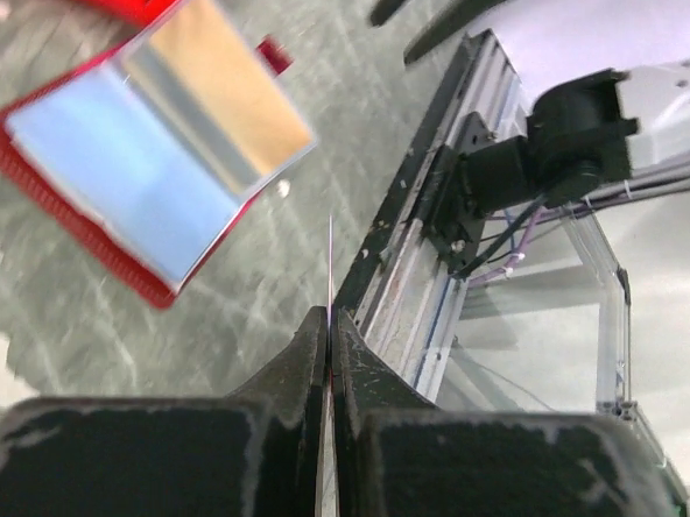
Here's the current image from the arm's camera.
1. Work out which of the surface at 380,366 and the surface at 420,149 is closer to the camera.
The surface at 380,366 is the nearer one.
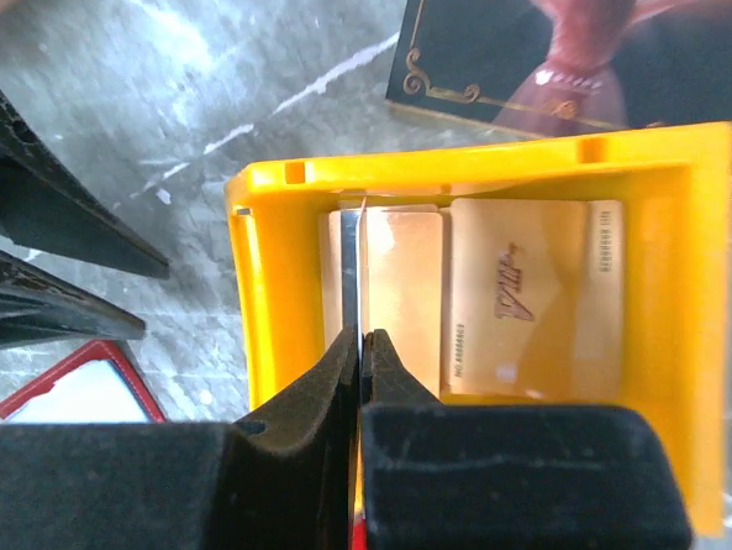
2. Work out which of the surface at 3,176 and the surface at 246,41 is closer to the camera.
The surface at 3,176 is the nearer one.
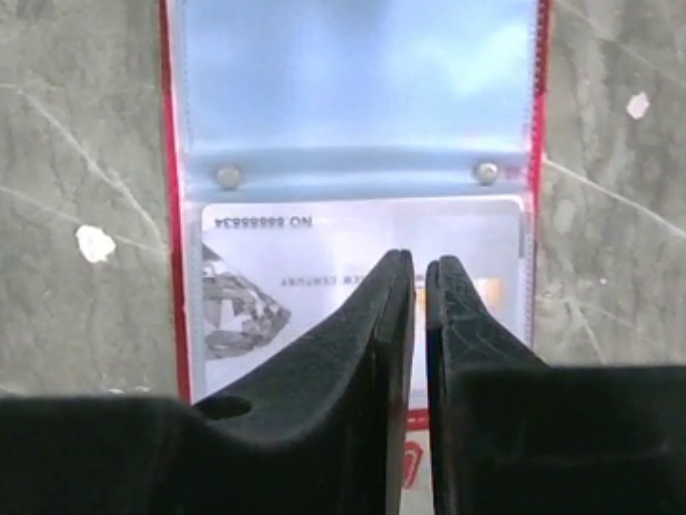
3. Work out which of the surface at 390,261 and the surface at 211,320 is closer to the camera.
The surface at 390,261 is the nearer one.
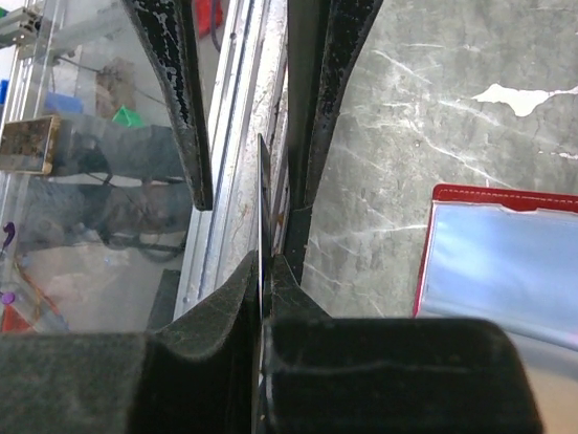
4. Work out which of the surface at 306,261 and the surface at 92,50 is closer to the camera.
The surface at 306,261 is the nearer one.
